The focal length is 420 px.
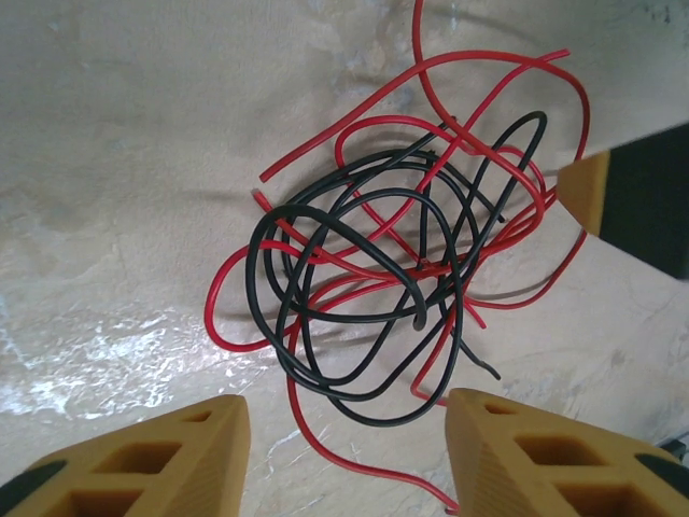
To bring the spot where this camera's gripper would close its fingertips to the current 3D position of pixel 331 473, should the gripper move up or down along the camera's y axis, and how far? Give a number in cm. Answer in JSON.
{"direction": "down", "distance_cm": 8.0}

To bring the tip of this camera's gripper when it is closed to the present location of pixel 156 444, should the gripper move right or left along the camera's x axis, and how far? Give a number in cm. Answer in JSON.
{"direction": "left", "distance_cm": 3.2}

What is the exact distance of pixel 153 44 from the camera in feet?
0.44

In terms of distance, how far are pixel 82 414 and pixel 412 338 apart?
0.15 metres

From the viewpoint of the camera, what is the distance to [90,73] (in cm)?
12.9

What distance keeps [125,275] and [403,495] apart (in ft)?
0.69

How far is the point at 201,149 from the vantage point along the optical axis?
5.91 inches

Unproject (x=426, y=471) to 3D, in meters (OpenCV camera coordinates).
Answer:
(0.054, 0.134, 0.259)

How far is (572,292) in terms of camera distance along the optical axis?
29.0 cm

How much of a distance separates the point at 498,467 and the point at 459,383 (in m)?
0.20

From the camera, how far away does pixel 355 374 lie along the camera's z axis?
0.18 meters

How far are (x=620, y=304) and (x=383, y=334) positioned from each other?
24.3 cm

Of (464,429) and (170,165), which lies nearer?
(464,429)

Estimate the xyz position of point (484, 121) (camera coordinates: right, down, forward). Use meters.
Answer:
(0.074, -0.068, 0.213)

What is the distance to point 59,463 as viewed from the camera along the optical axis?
64mm

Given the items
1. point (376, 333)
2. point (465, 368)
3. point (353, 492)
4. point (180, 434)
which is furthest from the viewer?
point (465, 368)

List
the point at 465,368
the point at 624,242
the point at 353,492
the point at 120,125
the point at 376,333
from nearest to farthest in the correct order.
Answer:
the point at 120,125 < the point at 624,242 < the point at 376,333 < the point at 353,492 < the point at 465,368

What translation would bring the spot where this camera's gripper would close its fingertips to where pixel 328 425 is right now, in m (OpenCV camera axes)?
(-0.006, 0.051, 0.117)

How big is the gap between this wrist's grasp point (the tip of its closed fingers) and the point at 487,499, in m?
0.03

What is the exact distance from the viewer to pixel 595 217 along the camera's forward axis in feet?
0.56

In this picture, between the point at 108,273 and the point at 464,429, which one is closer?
the point at 464,429

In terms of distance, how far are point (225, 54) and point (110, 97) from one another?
41 millimetres

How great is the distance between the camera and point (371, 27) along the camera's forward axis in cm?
17.1

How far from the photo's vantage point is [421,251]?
0.673ft

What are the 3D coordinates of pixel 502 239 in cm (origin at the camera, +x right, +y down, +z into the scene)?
(8.9, -0.9, 22.9)
